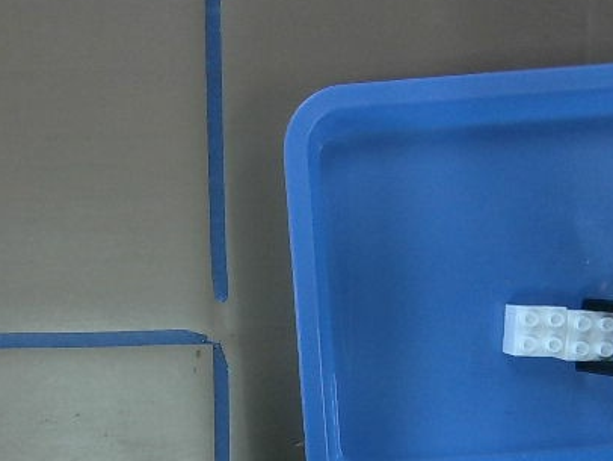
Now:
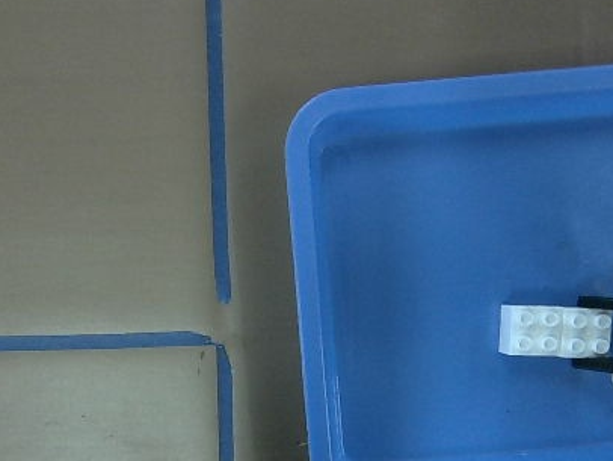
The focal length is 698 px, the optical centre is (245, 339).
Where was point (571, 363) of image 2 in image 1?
[575, 366]
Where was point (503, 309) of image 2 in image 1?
[508, 309]
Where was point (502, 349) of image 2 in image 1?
[505, 350]
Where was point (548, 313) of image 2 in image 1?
[554, 314]
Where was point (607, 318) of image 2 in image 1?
[612, 320]
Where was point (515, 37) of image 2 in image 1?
[518, 33]
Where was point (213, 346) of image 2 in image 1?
[210, 345]
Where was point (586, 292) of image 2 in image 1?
[591, 294]
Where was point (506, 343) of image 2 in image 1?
[510, 344]
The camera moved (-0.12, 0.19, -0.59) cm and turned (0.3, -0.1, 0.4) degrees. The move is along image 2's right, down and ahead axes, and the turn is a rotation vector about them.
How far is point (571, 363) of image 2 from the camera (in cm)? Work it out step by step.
Match in image 1: (575, 366)
Lens distortion: small
Without the rotation = (575, 366) rotated by (-0.3, 0.1, -0.4) degrees = (577, 367)
Parallax in x = 577 − 571 = 6 px, too small to triangulate
Depth by eye ≈ 46.0 cm
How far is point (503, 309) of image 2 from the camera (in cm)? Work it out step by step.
Match in image 1: (508, 309)
Lens distortion: small
Without the rotation = (508, 309) rotated by (-0.3, 0.1, -0.4) degrees = (509, 311)
Parallax in x = 509 − 503 = 6 px, too small to triangulate
Depth by eye ≈ 45.9 cm
